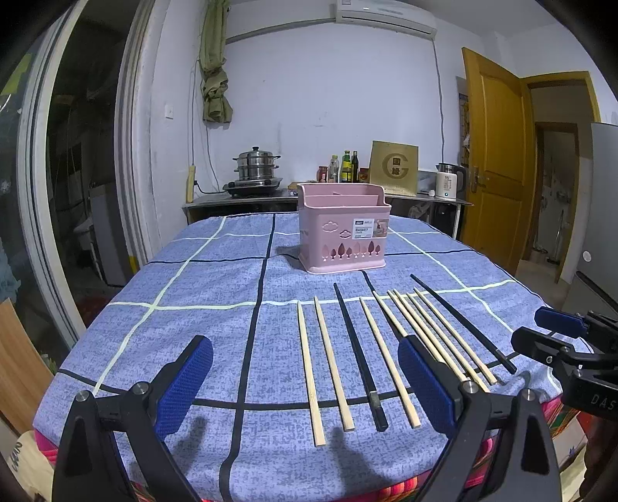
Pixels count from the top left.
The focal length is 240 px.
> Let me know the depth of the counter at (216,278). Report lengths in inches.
14.4in
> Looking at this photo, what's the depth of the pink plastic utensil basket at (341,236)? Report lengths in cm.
37.0cm
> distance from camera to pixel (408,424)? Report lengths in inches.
5.7in
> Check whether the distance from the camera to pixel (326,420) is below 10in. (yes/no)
Yes
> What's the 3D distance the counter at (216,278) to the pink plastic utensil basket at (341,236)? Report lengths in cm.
21.2cm
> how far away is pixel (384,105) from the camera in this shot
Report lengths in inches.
55.2in
